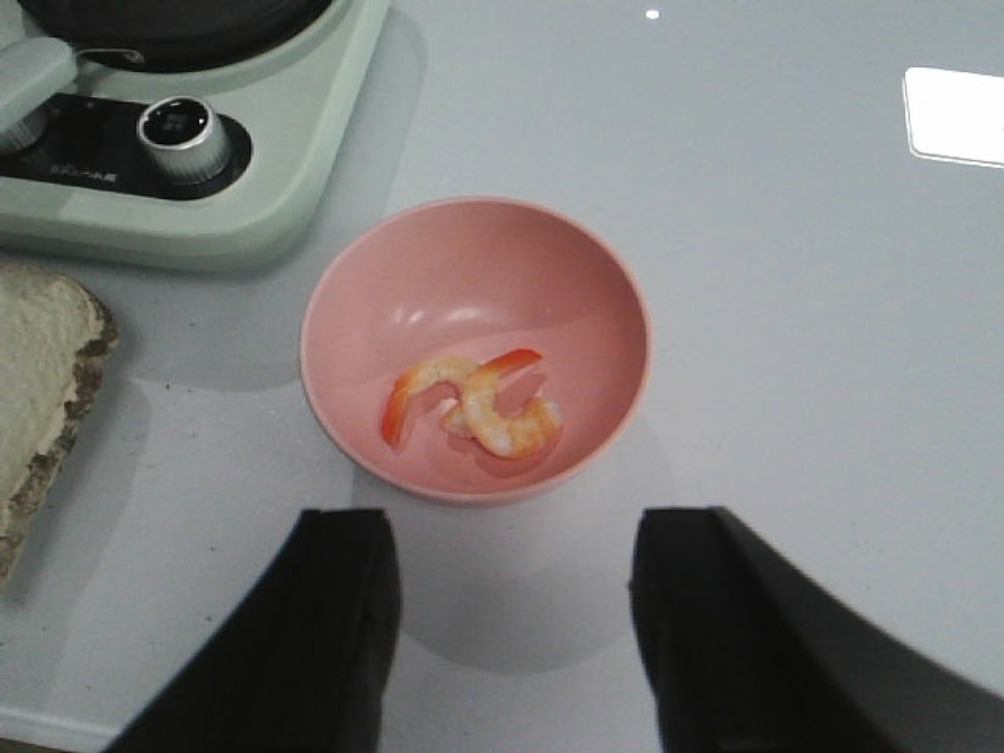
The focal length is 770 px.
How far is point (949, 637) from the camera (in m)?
0.294
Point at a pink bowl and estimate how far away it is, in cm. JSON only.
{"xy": [479, 278], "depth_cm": 34.2}
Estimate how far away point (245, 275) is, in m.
0.379
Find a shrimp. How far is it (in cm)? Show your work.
Location: (451, 369)
Edges: (380, 427), (461, 356)
Apparent size = sqrt((461 - 380)**2 + (427 - 356)**2) = 108 px
True size ~ 4.7 cm
Depth = focal length * true size / apparent size = 770 * 4.7 / 108 = 33.5 cm
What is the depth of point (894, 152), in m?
0.415
